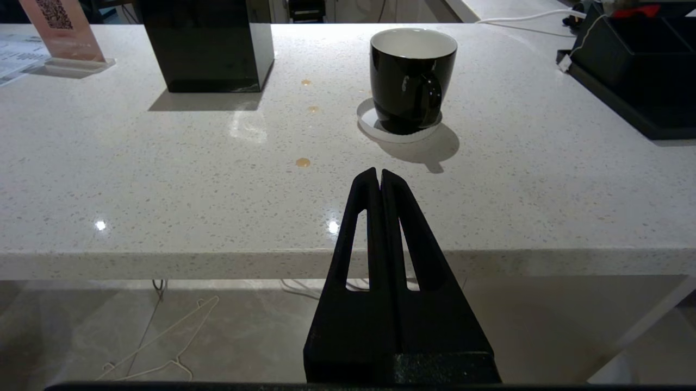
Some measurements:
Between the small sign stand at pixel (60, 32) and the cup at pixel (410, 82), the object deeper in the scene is the small sign stand.
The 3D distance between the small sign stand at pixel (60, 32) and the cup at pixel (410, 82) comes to 55.0 cm.
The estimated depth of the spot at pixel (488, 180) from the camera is 35.3 cm.
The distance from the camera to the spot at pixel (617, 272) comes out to 30.8 cm.
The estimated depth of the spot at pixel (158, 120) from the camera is 44.4 cm.
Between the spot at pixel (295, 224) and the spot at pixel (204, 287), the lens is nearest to the spot at pixel (295, 224).
